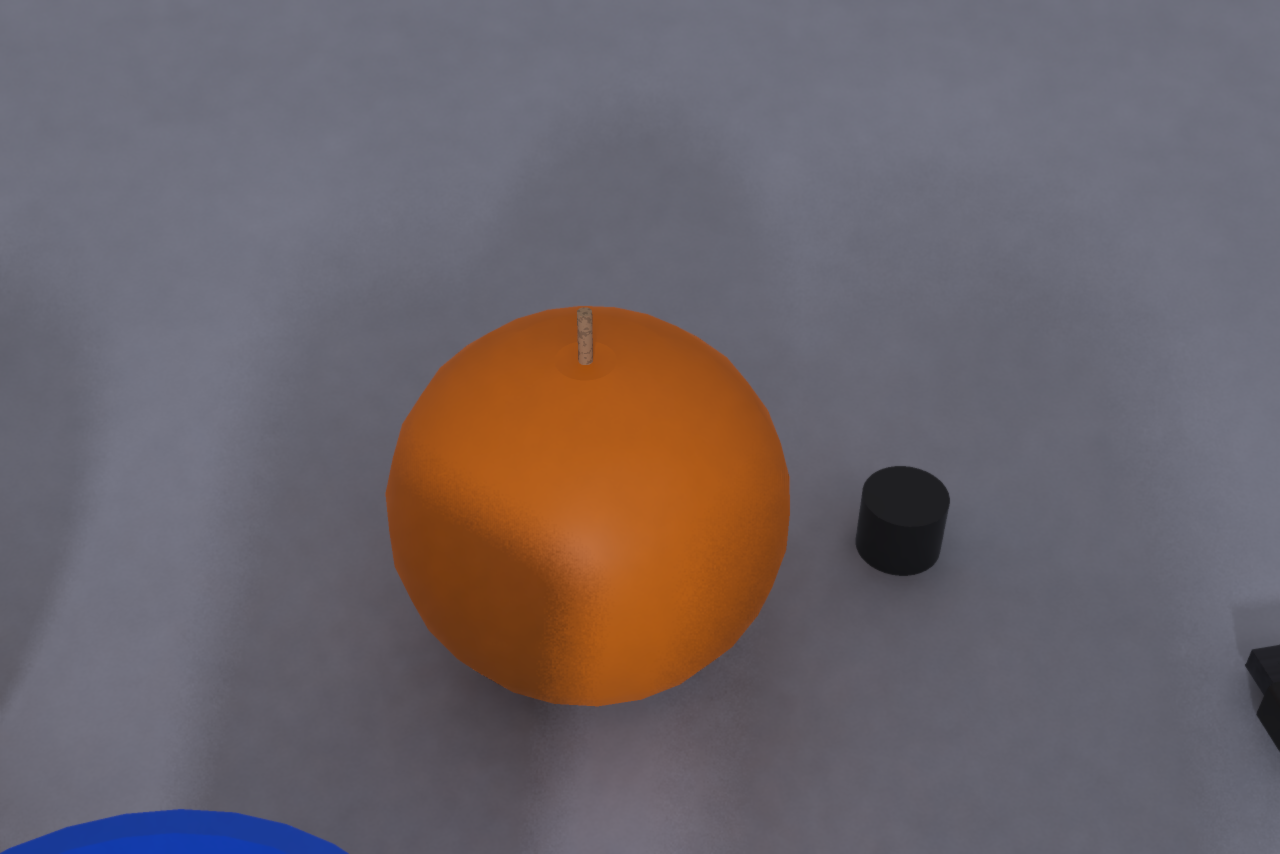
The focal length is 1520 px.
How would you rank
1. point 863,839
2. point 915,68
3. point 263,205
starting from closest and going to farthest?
point 863,839 → point 263,205 → point 915,68

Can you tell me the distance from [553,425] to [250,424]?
12.2 centimetres

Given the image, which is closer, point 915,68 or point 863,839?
point 863,839

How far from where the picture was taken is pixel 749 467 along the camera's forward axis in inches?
10.00

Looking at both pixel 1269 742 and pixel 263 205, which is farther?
pixel 263 205

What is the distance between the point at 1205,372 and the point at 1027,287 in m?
0.049

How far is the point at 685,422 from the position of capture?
0.249m

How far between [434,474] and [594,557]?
0.031 m

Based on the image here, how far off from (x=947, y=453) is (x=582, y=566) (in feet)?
0.405

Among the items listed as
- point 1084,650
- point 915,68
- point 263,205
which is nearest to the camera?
point 1084,650

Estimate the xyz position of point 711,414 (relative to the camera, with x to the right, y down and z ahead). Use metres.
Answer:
(0.012, -0.002, 0.253)

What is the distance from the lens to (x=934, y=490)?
12.08 inches

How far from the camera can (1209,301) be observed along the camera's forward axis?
37.8 centimetres

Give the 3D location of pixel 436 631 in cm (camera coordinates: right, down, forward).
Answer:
(-3.5, 3.6, 26.4)

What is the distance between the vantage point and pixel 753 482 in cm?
25.4

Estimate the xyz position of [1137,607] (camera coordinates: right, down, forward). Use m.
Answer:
(0.099, 0.036, 0.303)

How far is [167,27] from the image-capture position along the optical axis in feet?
1.586

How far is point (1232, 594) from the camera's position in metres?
0.306

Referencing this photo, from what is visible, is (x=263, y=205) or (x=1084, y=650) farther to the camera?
(x=263, y=205)

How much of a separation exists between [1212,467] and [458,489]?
6.98 inches

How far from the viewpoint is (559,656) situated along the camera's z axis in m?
0.250

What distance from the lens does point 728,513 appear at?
0.817 ft
